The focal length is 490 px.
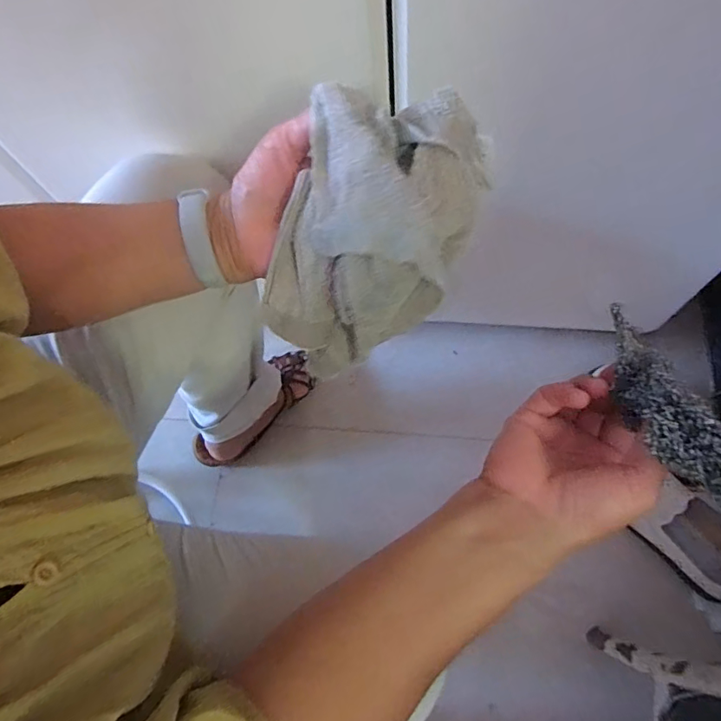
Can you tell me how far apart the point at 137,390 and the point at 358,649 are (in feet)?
1.120

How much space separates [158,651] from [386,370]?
1.961 feet

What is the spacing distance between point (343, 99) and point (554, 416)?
0.739 feet

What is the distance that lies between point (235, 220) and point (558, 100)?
0.389 meters

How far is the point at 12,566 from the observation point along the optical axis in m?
0.226

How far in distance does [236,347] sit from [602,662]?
635mm

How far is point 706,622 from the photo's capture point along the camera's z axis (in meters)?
0.636

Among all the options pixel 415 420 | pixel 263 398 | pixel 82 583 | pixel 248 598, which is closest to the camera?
pixel 82 583

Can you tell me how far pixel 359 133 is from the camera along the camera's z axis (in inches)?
10.38

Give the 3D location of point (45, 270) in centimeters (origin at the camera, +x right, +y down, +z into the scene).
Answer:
(-19.8, -5.6, 32.2)

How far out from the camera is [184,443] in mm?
799

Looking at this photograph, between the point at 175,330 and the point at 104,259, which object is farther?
the point at 175,330

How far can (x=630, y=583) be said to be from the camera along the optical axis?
28.61 inches

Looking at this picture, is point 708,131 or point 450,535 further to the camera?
point 708,131

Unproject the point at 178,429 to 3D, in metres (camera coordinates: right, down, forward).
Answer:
(-0.295, 0.112, 0.812)

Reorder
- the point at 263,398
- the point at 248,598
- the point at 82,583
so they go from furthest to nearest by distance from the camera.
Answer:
the point at 263,398 → the point at 248,598 → the point at 82,583

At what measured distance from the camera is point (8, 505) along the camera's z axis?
229 millimetres

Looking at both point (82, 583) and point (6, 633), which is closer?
point (6, 633)

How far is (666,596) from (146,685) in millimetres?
730

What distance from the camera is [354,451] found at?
0.776m

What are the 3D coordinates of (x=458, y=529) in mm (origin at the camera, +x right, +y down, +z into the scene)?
(54, 92, 263)

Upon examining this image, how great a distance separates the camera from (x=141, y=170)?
0.466m

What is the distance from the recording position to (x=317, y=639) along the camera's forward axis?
268mm
